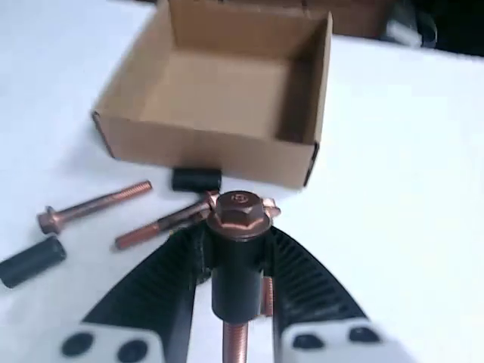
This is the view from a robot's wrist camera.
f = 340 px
Horizontally in the image, is the loose bolt seen at 159,224 on the left or the right of the black sleeve seen at 238,276?

left

Is the copper bolt seen at 240,212 supposed to come closer to the camera or go farther from the camera to get to the cardboard box seen at 205,147?

farther

For the loose sleeve seen at 197,179 to reach the copper bolt seen at 240,212, which depth direction relative to the camera is needed: farther or closer?

closer

Does the width of the loose sleeve seen at 197,179 fall short of 0.3 in? True or false?

False

As seen in the frame, should the loose sleeve seen at 197,179 be carried up or down to reach the black sleeve seen at 238,276?

down

